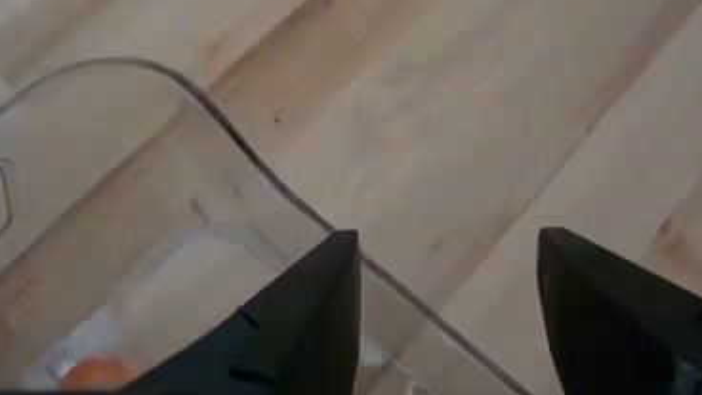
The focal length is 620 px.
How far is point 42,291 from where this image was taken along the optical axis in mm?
251

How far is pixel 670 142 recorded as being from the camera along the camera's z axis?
0.853 feet

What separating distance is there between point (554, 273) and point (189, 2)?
0.798 ft

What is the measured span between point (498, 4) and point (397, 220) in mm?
116

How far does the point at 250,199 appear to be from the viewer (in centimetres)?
26.0

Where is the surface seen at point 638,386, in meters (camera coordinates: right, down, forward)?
(0.033, 0.022, 0.071)

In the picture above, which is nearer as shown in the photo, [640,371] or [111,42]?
[640,371]

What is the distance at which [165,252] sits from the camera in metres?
0.254

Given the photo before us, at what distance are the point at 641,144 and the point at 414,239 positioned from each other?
0.356ft

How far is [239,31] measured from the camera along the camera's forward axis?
283 mm

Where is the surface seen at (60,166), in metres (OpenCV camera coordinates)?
(-0.122, -0.013, 0.266)

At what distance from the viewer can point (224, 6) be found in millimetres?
287

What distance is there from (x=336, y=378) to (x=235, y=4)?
23.8 cm

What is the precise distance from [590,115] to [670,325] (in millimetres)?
215

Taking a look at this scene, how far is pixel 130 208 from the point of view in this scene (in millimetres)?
260

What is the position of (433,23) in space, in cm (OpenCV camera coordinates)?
(3.9, -8.1, 28.1)

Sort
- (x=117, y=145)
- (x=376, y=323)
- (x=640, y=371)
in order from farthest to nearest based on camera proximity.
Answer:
(x=117, y=145), (x=376, y=323), (x=640, y=371)

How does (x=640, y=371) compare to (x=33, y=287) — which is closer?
(x=640, y=371)

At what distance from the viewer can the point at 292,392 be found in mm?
65

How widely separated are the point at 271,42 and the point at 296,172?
0.210ft

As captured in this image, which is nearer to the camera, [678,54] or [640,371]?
[640,371]

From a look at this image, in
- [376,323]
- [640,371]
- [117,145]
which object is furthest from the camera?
[117,145]

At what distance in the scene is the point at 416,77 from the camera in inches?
10.76
